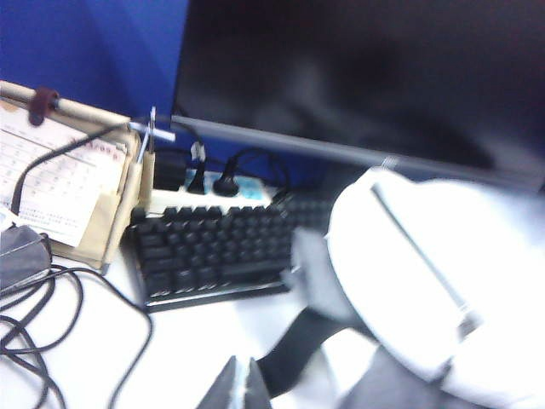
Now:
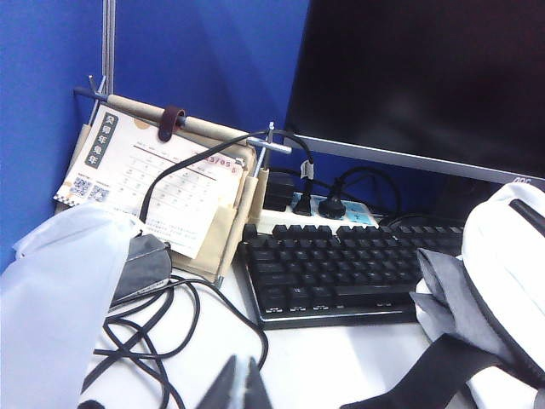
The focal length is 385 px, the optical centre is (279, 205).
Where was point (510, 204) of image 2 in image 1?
[371, 189]
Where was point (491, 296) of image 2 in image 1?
[345, 271]
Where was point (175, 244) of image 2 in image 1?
[55, 233]
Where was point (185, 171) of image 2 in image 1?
[61, 157]
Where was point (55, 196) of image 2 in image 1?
out of view
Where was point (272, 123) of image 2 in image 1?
[154, 108]
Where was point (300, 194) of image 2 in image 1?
[194, 172]
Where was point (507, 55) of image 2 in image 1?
[377, 50]
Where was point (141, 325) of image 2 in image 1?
[19, 319]
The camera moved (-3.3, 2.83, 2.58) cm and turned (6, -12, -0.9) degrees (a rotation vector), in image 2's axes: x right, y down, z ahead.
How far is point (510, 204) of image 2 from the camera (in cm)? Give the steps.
Same point in image 1: (371, 189)
Lens distortion: small
Corrected for the turn = (371, 189) rotated by (-6, 12, 0.9) degrees = (462, 232)
Parallax in x = 462 - 510 = -48 px
Pixels from centre = 462 - 279 = 183 px
Depth = (focal length · move right - pixels from centre · move ahead) / parallax = (385 · (-3.3) - 183 · 2.58) / (-48) = (-1270.5 - 472.14) / (-48) = -1742.64 / (-48) = 36.3 cm
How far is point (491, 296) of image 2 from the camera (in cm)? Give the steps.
Same point in image 1: (345, 271)
Lens distortion: small
Corrected for the turn = (345, 271) rotated by (-6, 12, 0.9) degrees = (434, 321)
Parallax in x = 434 - 491 = -57 px
Pixels from centre = 434 - 279 = 155 px
Depth = (focal length · move right - pixels from centre · move ahead) / parallax = (385 · (-3.3) - 155 · 2.58) / (-57) = (-1270.5 - 399.9) / (-57) = -1670.4 / (-57) = 29.3 cm
